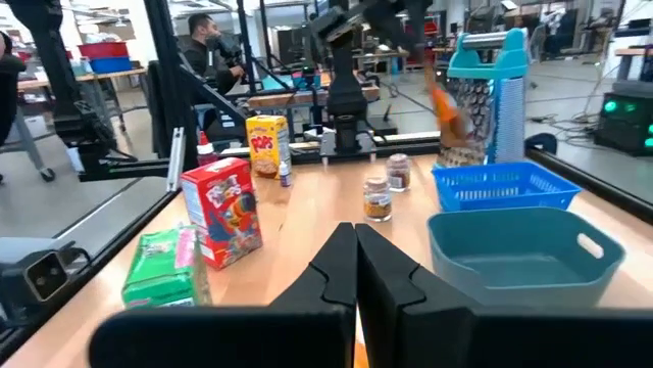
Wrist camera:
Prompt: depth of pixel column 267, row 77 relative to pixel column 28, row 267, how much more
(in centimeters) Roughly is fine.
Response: 194 centimetres

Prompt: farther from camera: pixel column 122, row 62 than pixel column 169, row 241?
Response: yes

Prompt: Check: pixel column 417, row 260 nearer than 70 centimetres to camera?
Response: yes

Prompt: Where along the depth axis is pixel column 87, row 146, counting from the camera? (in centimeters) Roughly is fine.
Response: 76 centimetres

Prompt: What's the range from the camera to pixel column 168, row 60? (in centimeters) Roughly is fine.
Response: 68 centimetres

